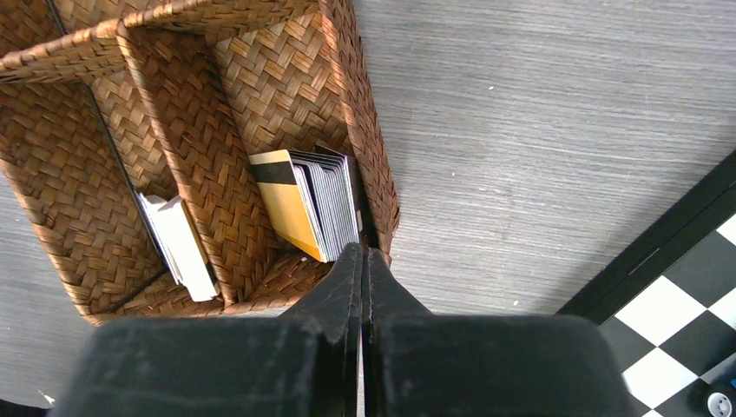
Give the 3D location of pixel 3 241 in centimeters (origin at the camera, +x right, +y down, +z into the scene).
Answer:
(-30.2, 2.6, 30.7)

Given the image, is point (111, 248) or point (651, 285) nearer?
point (651, 285)

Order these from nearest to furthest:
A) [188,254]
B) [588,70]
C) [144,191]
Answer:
[188,254]
[588,70]
[144,191]

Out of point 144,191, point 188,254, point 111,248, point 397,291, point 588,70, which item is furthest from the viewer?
point 144,191

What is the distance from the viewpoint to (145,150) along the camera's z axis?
0.866 feet

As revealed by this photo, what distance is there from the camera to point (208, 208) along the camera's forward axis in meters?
0.202

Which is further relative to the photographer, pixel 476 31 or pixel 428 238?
pixel 428 238

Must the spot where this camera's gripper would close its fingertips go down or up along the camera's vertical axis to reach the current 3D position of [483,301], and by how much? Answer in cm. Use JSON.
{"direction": "down", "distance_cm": 5.1}

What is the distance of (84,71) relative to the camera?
229 mm

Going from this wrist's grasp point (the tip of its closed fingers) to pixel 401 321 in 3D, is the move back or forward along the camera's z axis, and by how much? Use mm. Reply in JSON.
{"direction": "back", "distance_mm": 115}

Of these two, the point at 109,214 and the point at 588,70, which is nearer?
the point at 588,70

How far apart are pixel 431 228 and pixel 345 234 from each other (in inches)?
3.61

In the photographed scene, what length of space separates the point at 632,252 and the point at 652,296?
0.107 feet

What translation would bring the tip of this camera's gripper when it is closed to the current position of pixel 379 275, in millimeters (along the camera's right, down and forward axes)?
(6, 2, -43)

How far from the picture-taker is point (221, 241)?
0.208 m

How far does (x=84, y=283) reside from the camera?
22.3 cm

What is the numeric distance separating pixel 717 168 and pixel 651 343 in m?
0.114

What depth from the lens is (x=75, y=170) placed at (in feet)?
0.763

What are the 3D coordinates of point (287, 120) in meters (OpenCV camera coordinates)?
(-0.054, -0.059, 0.247)

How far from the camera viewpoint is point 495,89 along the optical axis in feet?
0.750

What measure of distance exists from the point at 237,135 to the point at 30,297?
0.254m

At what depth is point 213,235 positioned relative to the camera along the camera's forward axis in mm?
202

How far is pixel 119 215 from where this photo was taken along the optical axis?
0.259 m

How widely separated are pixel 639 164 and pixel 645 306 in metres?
0.087

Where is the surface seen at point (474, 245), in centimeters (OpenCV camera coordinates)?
(7.3, 2.5, 26.3)

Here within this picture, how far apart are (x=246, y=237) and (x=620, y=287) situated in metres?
0.238

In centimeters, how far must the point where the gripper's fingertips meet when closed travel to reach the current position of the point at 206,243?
9.4
